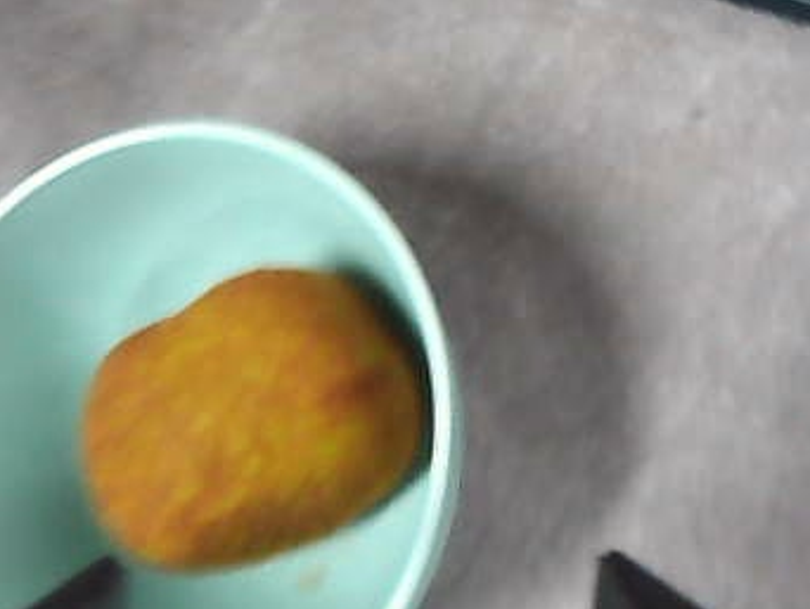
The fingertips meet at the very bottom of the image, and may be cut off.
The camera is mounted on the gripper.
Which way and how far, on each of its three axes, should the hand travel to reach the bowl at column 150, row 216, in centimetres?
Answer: left: 4.4 centimeters, up: 1.3 centimeters and forward: 11.6 centimeters
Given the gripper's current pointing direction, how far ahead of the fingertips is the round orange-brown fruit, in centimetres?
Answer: 7.6 centimeters
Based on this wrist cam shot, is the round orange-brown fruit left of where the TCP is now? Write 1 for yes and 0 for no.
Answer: 1
